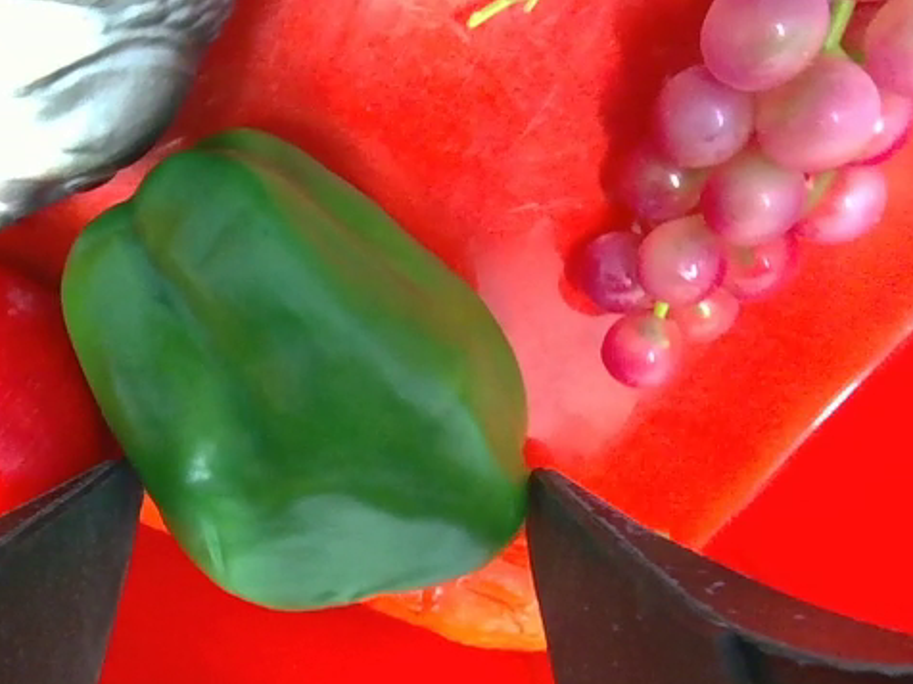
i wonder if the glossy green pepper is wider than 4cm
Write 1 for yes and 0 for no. 1
